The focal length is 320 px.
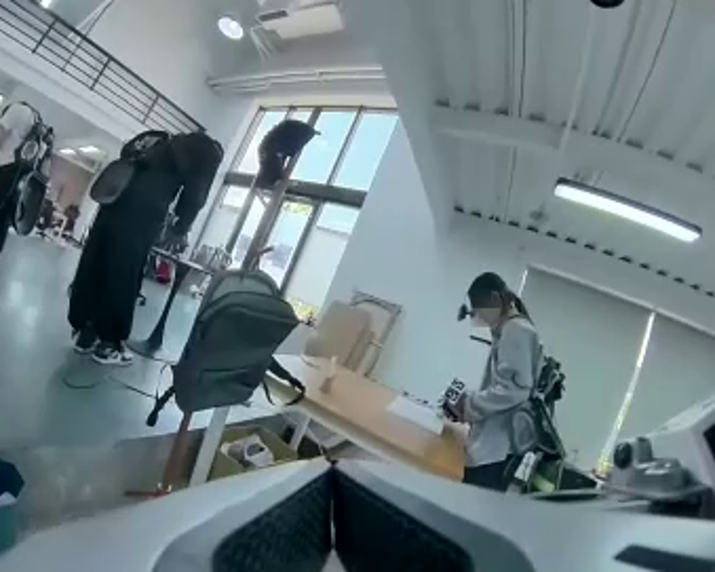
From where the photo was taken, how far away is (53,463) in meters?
0.707

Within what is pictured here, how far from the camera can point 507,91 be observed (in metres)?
1.995

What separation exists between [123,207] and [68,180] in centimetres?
610.6

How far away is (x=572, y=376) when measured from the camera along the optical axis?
136.05 inches

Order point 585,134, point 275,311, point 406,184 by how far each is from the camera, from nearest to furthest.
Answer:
point 275,311
point 585,134
point 406,184

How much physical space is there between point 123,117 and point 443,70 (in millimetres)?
6092

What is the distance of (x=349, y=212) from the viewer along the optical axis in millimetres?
5009

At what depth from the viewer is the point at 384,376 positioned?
396.4cm

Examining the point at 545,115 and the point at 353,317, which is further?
the point at 353,317

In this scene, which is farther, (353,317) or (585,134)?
(353,317)

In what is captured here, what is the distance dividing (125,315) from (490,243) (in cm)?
392.8

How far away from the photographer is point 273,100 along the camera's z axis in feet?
19.638

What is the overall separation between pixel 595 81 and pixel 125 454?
10.162ft

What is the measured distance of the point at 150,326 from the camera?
2.611m

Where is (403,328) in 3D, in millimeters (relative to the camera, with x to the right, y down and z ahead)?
(596, 538, 4041)

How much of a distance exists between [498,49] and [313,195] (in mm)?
3958

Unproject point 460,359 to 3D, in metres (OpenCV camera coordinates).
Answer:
(1.259, 0.886, 3.737)

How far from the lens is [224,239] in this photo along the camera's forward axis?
5.537m

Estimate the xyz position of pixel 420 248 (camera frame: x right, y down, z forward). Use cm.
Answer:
(84.5, -50.8, 422.7)

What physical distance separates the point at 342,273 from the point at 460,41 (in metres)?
3.238

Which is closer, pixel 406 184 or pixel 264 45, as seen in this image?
pixel 406 184

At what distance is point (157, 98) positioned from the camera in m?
5.300

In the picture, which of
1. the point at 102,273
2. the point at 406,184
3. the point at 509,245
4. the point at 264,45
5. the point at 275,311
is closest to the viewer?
the point at 275,311
